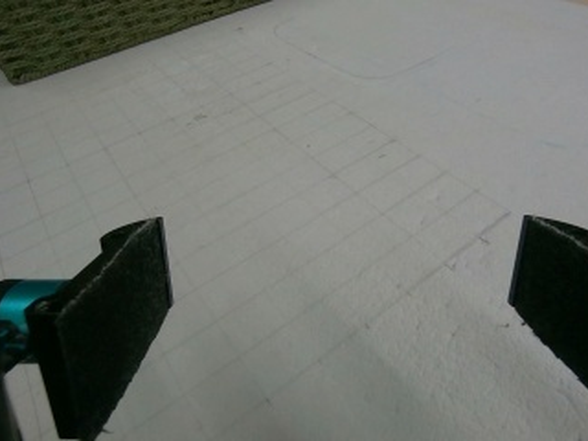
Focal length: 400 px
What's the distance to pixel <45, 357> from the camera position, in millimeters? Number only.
61
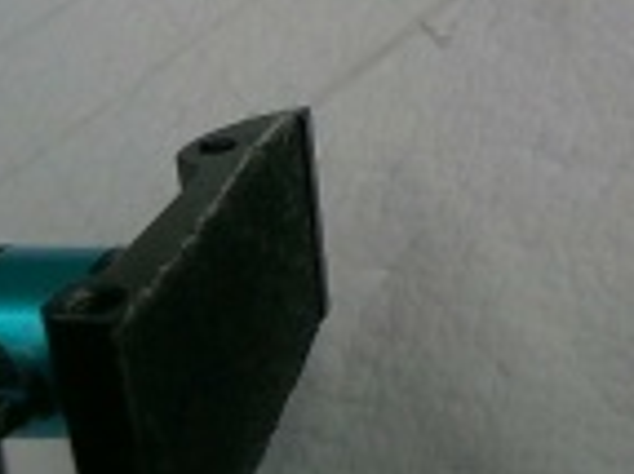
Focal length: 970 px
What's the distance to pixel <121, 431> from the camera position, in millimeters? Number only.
69
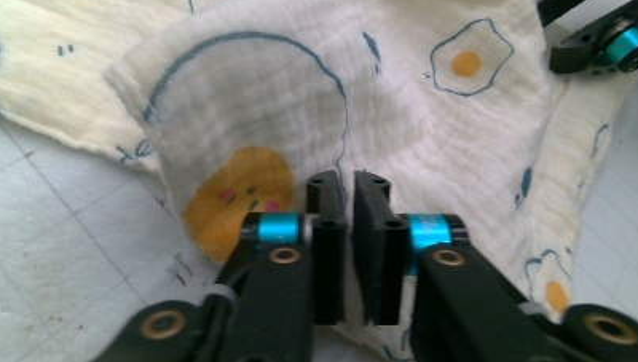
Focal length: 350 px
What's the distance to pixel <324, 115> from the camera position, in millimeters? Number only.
99
